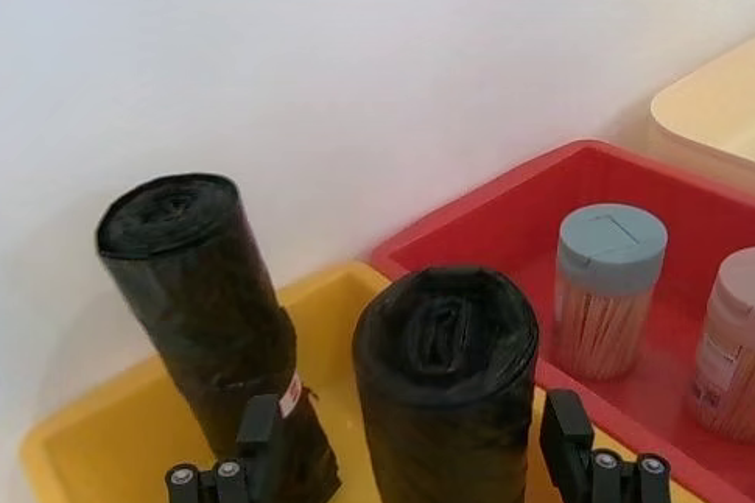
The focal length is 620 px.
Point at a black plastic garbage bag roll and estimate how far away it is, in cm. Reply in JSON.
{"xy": [444, 394], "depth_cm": 12.3}
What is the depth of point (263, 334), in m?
0.204
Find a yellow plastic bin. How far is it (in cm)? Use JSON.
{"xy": [70, 439], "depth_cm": 25.3}
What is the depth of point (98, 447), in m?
0.265
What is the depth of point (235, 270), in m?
0.185
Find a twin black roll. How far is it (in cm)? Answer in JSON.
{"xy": [203, 316], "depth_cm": 18.6}
